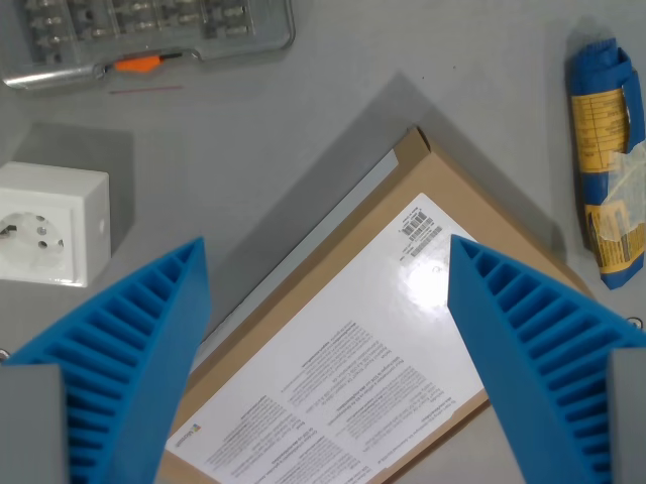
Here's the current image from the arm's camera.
Camera-to-point at [201, 148] range? In mm, please. -> 393 mm.
Is the white printed label @ [343, 383] less than 200 mm out from the lens? -> Nope.
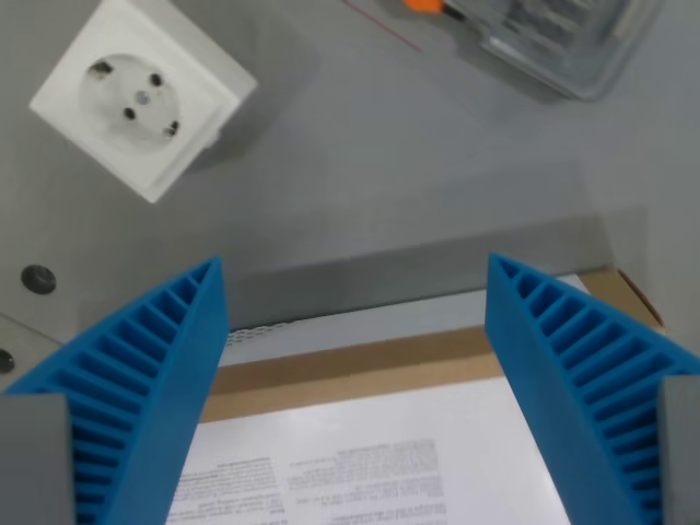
Camera-to-point at [232, 159] range? In mm, please. -> 321 mm.
Is the cardboard box @ [361, 361] less than 150 mm out from the lens? -> Nope.
